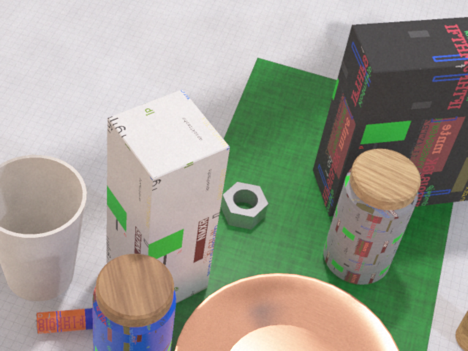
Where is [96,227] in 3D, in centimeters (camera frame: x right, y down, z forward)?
(-13.1, 4.9, 88.7)

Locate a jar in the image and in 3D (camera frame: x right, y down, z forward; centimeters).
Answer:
(133,305), at (-7.3, 9.5, 68.2)

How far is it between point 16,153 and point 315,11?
40.9cm

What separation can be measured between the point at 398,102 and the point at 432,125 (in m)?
0.054

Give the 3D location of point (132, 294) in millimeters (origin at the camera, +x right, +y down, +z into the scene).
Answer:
(-75, 87, 688)

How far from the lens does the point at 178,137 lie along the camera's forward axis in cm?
70.5

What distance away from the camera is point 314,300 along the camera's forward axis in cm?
84.1

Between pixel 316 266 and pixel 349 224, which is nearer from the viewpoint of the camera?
pixel 349 224

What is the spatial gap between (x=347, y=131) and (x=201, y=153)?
19.7 centimetres

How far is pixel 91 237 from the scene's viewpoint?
87.9 centimetres

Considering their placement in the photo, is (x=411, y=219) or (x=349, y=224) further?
(x=411, y=219)

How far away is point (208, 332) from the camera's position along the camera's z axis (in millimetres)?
809

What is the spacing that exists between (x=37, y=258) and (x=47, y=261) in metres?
0.012

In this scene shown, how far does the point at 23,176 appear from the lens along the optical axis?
2.614 feet

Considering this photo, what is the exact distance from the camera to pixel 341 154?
0.869 metres

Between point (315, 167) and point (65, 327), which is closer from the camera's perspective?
point (65, 327)

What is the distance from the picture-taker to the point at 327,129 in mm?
901

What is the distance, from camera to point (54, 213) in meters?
0.829

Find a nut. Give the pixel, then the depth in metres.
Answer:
[247, 197], 0.916 metres
